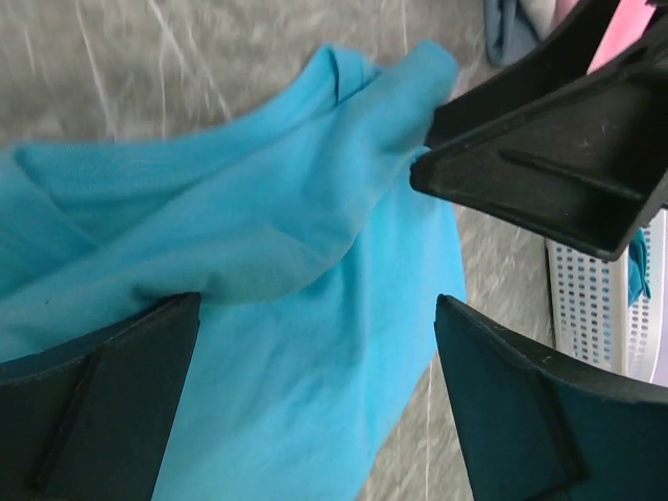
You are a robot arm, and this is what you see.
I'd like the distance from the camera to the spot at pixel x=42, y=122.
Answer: The range from the camera to the spot at pixel x=42, y=122 is 14.1 cm.
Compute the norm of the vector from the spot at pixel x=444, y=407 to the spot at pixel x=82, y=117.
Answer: As the crow flies, the spot at pixel x=444, y=407 to the spot at pixel x=82, y=117 is 33.4 cm.
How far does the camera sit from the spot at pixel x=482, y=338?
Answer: Measured from the camera, the spot at pixel x=482, y=338 is 10.2 cm away.
